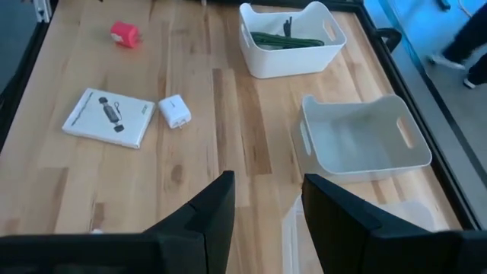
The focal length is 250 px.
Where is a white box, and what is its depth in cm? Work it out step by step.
Position in the image: (109, 118)
Edge pixels: (73, 109), (147, 126)
Size in pixels = sqrt((147 - 73)^2 + (126 - 109)^2) = 76 px
Physical size ≈ 11.8 cm
Distance = focal length * physical size / size in pixels = 250 * 11.8 / 76 = 38.8 cm
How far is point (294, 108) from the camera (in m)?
0.486
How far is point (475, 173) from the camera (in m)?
1.644
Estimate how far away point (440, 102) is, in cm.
191.7
